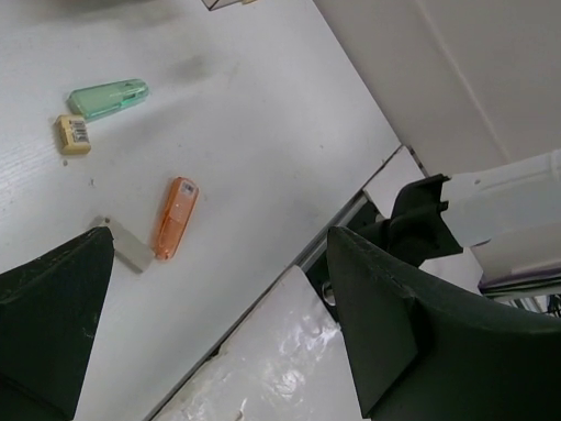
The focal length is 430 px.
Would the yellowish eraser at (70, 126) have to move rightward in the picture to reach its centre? yes
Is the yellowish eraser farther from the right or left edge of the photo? right
